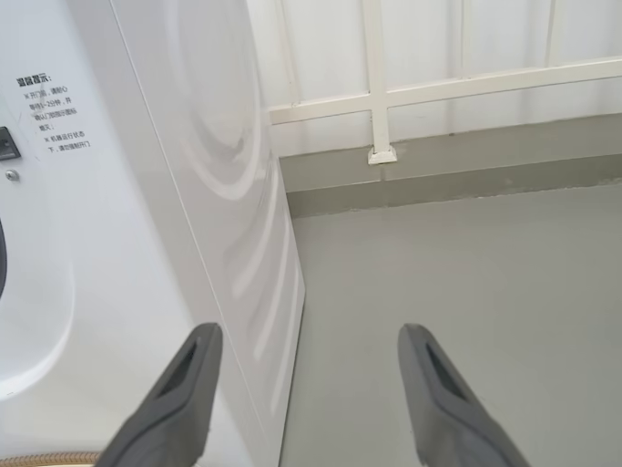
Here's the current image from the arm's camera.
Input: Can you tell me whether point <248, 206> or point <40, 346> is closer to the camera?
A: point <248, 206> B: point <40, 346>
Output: B: point <40, 346>
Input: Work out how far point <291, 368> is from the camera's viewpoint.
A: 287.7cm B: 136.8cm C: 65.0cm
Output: C: 65.0cm
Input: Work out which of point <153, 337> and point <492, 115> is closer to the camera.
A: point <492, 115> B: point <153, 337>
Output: B: point <153, 337>
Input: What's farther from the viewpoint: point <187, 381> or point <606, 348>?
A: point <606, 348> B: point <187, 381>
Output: A: point <606, 348>
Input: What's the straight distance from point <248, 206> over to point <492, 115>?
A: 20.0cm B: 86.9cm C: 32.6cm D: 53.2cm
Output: B: 86.9cm
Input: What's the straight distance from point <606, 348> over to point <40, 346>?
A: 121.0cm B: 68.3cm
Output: B: 68.3cm
